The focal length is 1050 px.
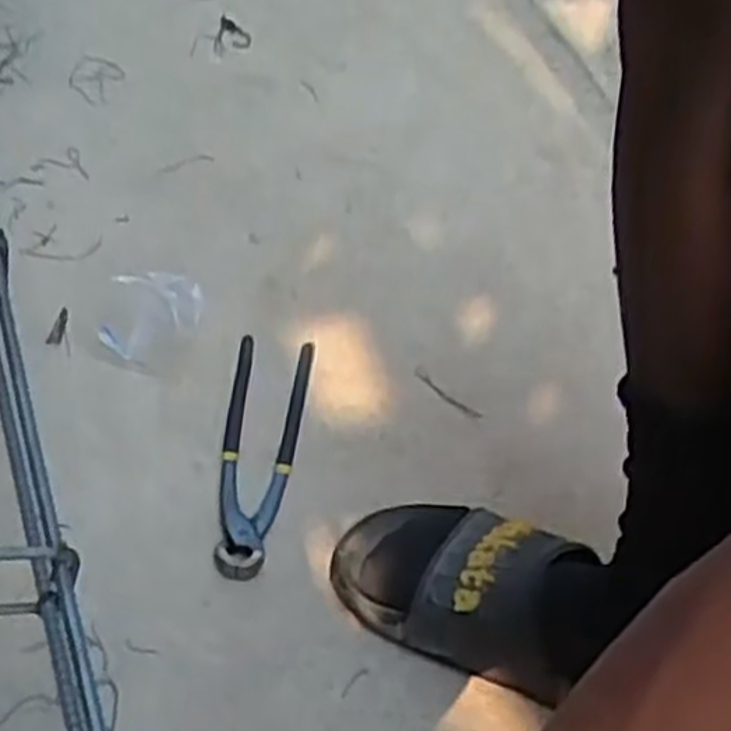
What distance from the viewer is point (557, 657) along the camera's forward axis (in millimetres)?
607

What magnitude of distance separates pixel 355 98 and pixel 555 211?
23.5 centimetres

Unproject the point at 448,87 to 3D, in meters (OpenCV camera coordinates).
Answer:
(0.078, -0.269, 1.065)

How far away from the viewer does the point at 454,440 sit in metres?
0.758

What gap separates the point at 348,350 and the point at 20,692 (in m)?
0.351

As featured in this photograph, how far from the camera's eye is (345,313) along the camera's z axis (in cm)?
84.8

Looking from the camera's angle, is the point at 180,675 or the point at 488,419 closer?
the point at 180,675

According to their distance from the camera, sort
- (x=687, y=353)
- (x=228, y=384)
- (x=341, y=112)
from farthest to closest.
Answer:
(x=341, y=112) → (x=228, y=384) → (x=687, y=353)

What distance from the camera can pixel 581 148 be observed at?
1.056 metres

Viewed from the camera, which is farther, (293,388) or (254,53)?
(254,53)

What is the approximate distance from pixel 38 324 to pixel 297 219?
0.244 meters

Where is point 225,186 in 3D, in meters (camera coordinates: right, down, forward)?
(-0.124, -0.157, 0.934)

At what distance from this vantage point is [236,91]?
1.027 metres

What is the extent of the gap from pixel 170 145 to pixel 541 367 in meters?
0.380

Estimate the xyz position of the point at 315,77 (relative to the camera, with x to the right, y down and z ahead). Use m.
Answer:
(-0.051, -0.284, 1.070)

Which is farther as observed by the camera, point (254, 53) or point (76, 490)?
point (254, 53)

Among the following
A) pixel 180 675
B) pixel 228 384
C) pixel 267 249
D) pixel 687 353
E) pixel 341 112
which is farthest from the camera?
pixel 341 112

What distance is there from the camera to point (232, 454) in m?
0.709

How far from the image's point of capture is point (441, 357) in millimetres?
819

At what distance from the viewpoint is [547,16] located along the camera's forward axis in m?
1.164

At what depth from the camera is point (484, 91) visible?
106.7cm

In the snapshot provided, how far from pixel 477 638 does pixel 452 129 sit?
57.5cm

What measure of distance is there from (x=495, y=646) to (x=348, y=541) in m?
0.116
